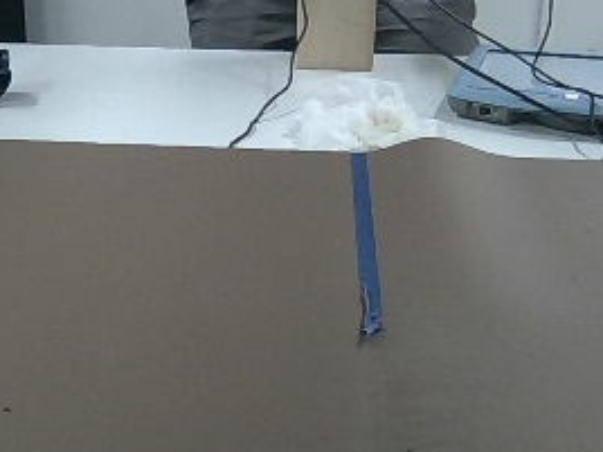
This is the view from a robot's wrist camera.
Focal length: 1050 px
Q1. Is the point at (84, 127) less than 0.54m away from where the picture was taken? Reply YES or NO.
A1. NO.

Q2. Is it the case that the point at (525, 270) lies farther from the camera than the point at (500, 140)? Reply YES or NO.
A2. NO.

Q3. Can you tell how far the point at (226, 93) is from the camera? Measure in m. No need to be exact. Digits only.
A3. 1.17

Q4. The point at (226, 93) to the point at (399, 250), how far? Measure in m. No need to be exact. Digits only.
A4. 0.65

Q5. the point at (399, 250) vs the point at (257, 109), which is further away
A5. point at (257, 109)

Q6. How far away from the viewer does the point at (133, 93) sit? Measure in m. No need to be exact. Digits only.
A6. 1.16

